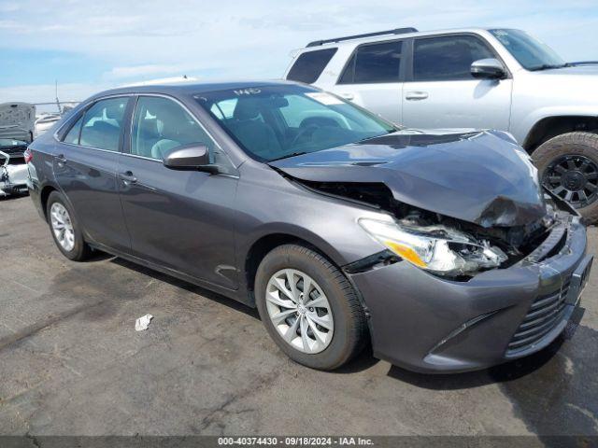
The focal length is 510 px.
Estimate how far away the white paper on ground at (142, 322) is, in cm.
369.5
